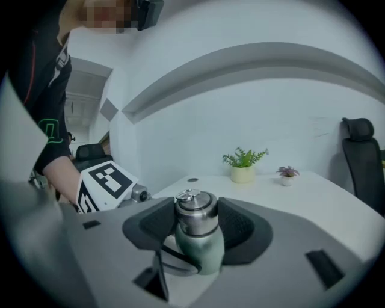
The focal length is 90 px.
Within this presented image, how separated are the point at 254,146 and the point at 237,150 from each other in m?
0.120

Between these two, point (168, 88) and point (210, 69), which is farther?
point (168, 88)

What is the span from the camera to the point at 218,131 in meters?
0.543

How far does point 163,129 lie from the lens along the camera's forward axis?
739 millimetres

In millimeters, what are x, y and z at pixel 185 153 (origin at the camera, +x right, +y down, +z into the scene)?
(-69, 3, 667)

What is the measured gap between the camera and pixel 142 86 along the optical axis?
60.4 centimetres

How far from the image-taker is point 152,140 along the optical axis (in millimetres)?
814

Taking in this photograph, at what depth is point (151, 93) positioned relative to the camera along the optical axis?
670 mm

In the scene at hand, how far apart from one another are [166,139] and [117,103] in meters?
0.774

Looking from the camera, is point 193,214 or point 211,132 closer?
point 193,214

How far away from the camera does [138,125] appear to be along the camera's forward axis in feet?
2.978

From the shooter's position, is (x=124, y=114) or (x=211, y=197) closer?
(x=211, y=197)

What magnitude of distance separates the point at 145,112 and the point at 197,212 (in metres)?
1.021

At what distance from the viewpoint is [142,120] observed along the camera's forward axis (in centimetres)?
85.8

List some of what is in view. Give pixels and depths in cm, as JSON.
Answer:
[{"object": "potted plant", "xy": [244, 165], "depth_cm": 41.9}]

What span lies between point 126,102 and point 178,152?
78.9 centimetres

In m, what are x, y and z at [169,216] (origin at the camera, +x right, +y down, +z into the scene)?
(-0.030, 0.076, 0.094)

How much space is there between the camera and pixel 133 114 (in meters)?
0.940
